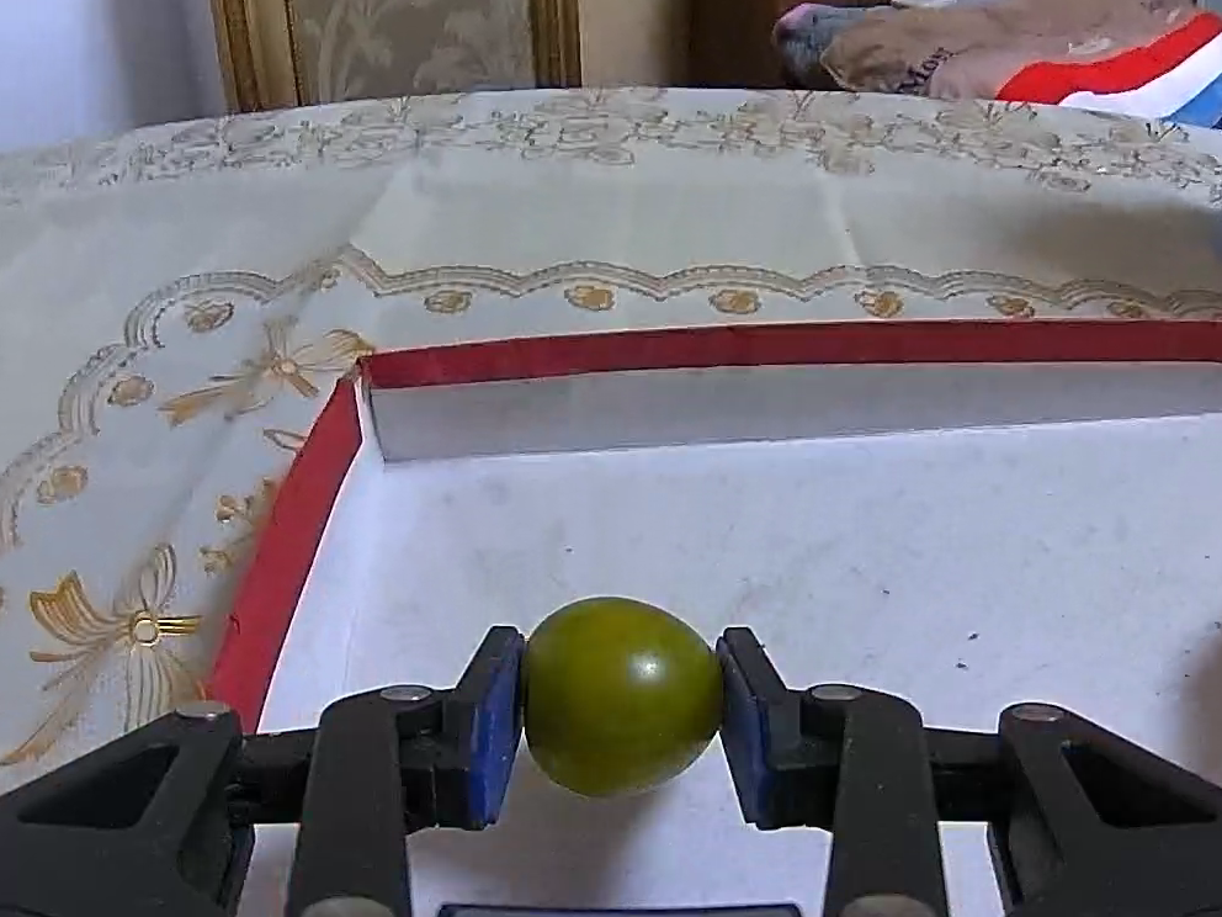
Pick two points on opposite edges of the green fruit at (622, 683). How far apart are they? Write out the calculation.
True size ≈ 3.0 cm
Endpoints: (622, 598), (622, 793)
Apparent size = 793 - 598 = 195 px
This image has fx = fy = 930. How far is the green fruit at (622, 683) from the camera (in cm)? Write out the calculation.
Depth = focal length · true size / apparent size = 930 · 3.0 / 195 = 14.3 cm
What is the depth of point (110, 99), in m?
0.75
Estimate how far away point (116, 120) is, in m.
0.77
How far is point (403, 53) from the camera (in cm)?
86.4
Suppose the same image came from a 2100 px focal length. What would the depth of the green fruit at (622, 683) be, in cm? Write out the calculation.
Depth = focal length · true size / apparent size = 2100 · 3.0 / 195 = 32.3 cm
